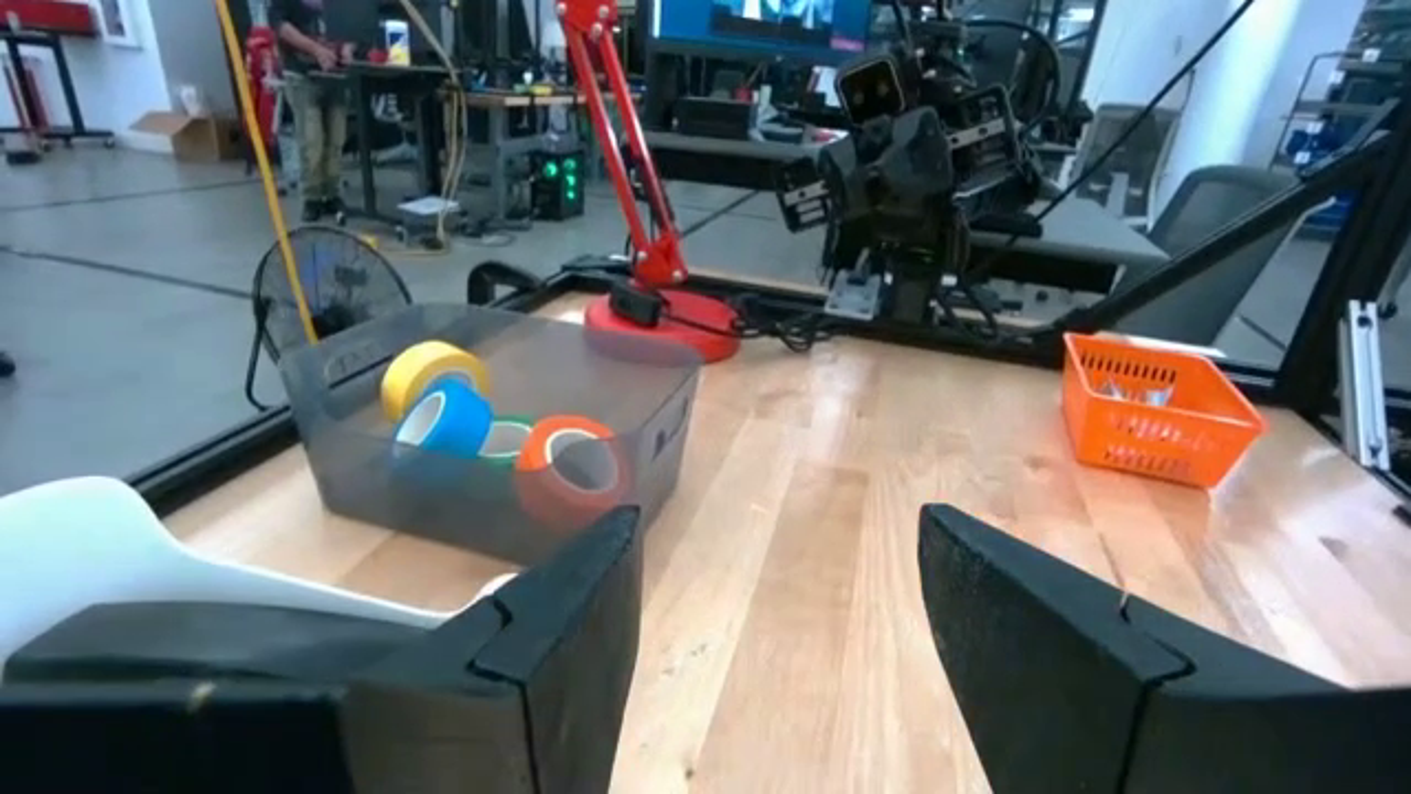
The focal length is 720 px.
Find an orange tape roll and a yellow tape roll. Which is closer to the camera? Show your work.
Orange tape roll: at (569, 466), depth ~ 32.1 cm
Yellow tape roll: at (428, 362), depth ~ 42.3 cm
Comparison: 32.1 < 42.3
Closer to the camera: orange tape roll
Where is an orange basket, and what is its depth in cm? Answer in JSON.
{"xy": [1162, 420], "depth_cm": 48.0}
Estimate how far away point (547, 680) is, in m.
0.064
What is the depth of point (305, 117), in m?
3.981
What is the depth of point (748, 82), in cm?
114.9
